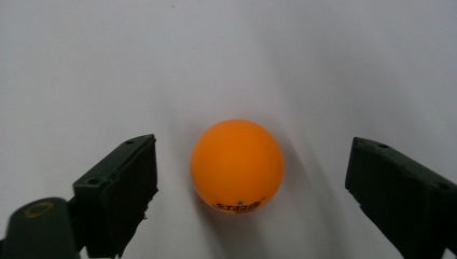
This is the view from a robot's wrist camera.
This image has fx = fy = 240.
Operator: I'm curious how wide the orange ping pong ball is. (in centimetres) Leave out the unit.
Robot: 3.8
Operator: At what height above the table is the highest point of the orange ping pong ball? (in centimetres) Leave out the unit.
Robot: 3.7
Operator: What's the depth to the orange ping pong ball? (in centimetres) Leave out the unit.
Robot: 8.7
